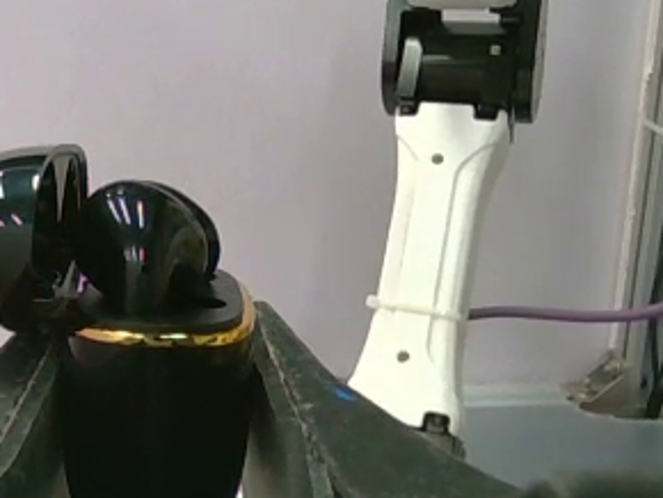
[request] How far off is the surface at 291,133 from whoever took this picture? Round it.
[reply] Looks like 74cm.
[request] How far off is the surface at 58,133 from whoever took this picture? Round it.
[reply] Looks like 72cm.
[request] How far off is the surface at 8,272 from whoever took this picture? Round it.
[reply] Looks like 10cm.
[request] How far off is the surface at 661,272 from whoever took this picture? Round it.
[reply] Looks like 79cm.
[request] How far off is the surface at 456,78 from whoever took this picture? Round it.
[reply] Looks like 54cm.
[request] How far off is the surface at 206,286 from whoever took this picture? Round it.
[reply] Looks like 12cm.
